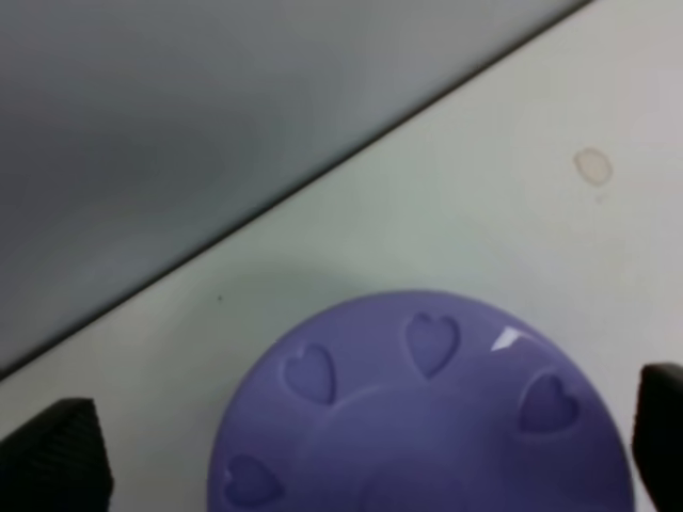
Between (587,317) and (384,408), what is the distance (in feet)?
0.228

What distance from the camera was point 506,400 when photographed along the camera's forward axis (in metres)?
0.102

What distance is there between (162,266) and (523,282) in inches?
3.55

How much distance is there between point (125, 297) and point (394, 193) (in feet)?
0.250

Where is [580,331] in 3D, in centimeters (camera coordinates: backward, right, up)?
(-15.0, 5.4, -1.7)

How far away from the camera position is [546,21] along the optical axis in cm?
16.0

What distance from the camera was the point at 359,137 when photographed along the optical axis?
162mm

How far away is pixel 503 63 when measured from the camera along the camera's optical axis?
0.158 metres

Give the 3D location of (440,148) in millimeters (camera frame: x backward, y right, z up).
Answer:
(-158, 23, 27)

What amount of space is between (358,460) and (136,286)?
0.300 ft

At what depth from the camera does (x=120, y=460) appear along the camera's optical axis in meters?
0.155

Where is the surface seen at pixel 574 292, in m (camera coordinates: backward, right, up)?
(-0.151, 0.053, -0.008)

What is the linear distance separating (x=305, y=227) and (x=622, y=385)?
82mm

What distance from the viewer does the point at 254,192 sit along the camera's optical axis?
158 millimetres

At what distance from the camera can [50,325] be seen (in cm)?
16.4

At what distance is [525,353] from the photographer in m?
0.102

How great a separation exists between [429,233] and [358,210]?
1.8 centimetres

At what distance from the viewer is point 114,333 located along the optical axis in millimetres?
157
